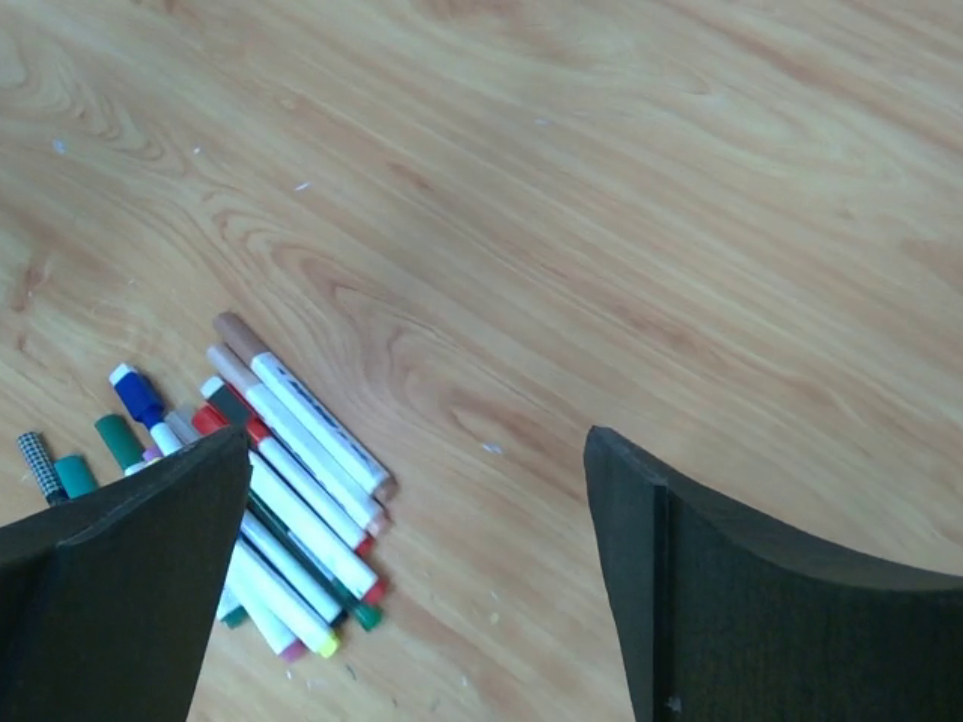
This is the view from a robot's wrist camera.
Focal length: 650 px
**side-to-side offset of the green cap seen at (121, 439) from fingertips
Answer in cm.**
I'd say 15.4 cm to the left.

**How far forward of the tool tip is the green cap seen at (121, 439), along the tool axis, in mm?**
94 mm from the fingertips.

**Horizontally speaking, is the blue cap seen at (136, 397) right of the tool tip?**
No.

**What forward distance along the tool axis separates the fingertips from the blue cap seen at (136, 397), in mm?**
Roughly 108 mm.

